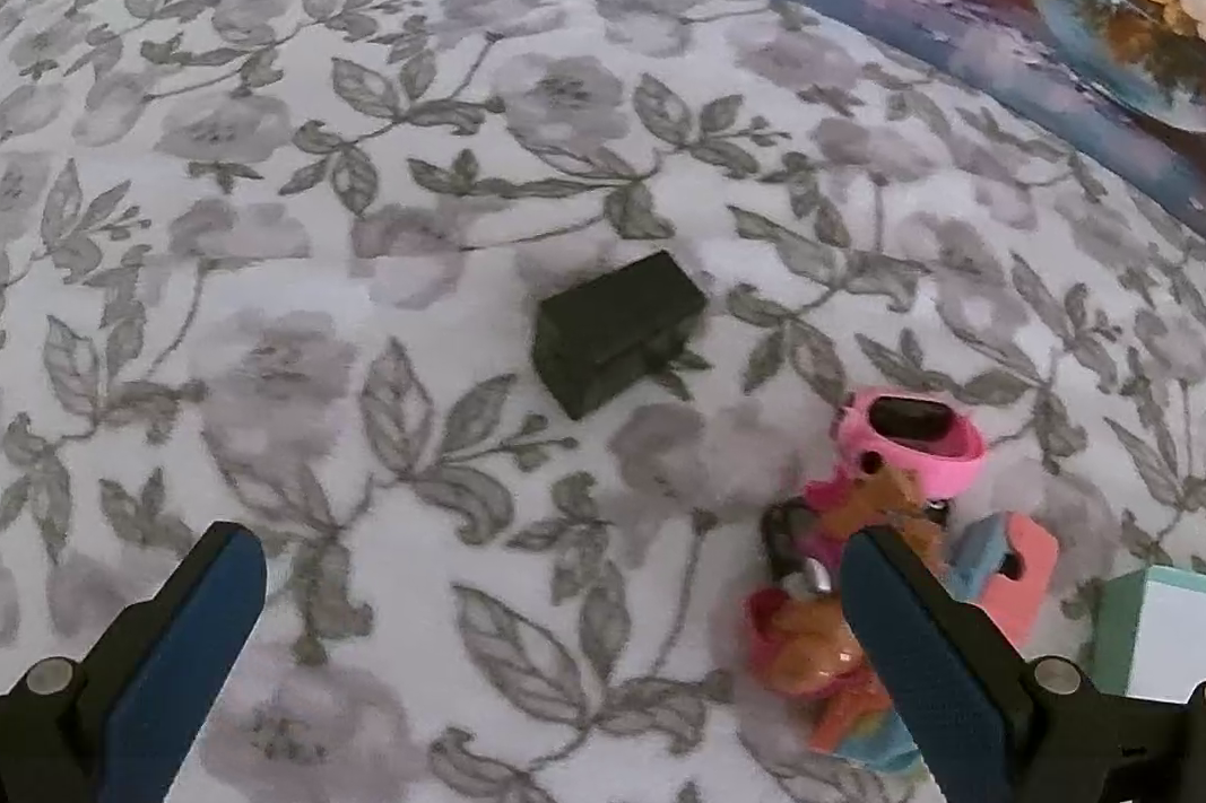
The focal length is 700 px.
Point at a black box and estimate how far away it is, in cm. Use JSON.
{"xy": [616, 328], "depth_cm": 21.8}
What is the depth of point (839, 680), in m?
0.174
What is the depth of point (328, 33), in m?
0.342
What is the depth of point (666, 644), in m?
0.204
